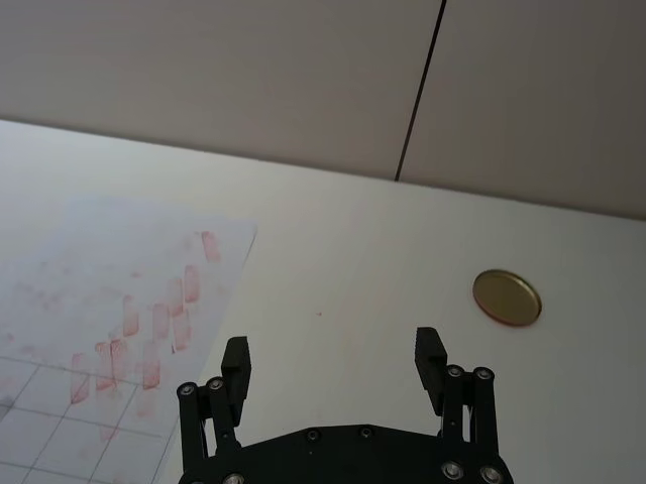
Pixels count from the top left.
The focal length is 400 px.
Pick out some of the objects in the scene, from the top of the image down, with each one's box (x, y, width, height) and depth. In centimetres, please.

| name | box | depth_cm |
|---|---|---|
| white paper sheet | [0, 198, 255, 286] | 33.0 |
| gold metal jar lid | [472, 269, 70, 58] | 38.5 |

